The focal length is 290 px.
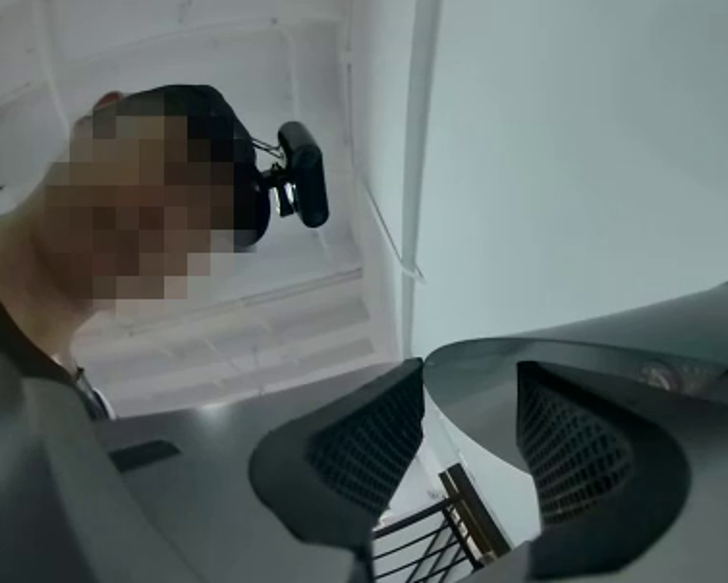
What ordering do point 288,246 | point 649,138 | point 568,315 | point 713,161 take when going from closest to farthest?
point 713,161, point 649,138, point 568,315, point 288,246

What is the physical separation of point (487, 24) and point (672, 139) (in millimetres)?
440

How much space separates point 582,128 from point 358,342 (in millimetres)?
4220

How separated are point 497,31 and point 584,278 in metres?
0.490

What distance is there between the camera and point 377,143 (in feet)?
3.966

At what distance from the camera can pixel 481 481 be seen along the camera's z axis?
1.407 meters

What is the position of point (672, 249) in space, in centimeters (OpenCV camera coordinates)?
(34.7, -2.8, 21.2)

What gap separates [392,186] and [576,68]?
3.022 ft

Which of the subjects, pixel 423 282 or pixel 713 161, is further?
pixel 423 282

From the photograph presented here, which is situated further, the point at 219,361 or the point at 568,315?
the point at 219,361

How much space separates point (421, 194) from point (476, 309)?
0.456 metres

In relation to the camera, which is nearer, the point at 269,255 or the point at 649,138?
the point at 649,138

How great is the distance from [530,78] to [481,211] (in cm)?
33.6

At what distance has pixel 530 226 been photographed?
0.472 metres

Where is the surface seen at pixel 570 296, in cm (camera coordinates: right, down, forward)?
(34.5, 2.4, 42.2)

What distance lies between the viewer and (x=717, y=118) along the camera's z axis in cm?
10.6

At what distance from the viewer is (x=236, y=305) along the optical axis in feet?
10.425

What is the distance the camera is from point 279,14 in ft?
3.590

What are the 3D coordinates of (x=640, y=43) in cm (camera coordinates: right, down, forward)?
(28.7, -27.0, 14.6)

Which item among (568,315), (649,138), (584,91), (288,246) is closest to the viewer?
(649,138)

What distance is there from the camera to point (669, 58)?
0.124 metres

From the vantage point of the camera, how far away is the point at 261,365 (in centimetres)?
430.8

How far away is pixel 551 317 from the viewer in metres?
0.494
